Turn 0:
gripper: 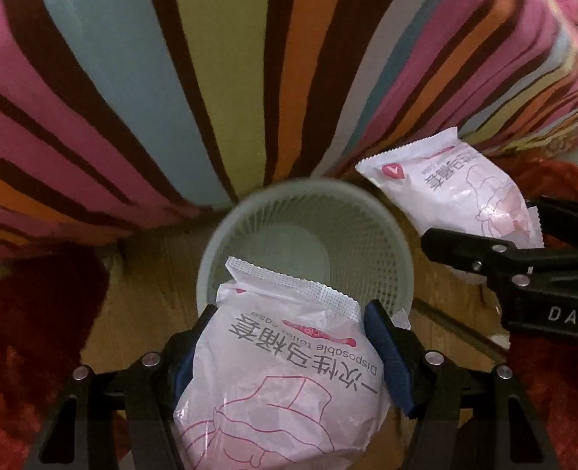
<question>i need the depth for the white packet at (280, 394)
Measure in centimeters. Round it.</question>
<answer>The camera is 6 cm from the white packet at (280, 394).</answer>
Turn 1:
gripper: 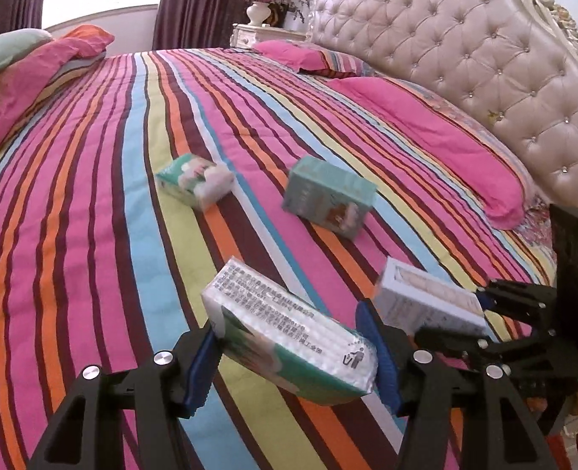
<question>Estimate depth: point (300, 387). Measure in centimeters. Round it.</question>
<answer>Maybe 9 cm.</answer>
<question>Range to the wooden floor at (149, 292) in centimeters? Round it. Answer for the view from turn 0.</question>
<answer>The depth is 45 cm.</answer>
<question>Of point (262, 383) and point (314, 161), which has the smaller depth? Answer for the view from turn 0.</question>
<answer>That would be point (262, 383).</answer>
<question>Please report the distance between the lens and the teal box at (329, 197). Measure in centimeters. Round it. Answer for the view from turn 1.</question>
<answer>24 cm or so.</answer>
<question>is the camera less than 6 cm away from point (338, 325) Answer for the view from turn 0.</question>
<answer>no</answer>
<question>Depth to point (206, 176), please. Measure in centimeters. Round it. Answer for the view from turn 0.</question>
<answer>Point (206, 176) sits about 16 cm away.</answer>
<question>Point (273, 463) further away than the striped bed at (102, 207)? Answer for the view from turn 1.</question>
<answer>no</answer>
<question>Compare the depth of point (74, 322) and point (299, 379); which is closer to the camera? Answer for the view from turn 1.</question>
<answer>Closer: point (299, 379)</answer>
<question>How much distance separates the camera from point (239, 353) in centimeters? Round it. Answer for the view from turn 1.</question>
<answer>That's 10 cm.</answer>
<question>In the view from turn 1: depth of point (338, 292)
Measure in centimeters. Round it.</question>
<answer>I'd say 22 cm.</answer>
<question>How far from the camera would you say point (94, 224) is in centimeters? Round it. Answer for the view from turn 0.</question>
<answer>Close to 16 cm.</answer>
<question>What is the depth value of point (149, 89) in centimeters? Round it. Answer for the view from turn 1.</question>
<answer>I'd say 46 cm.</answer>
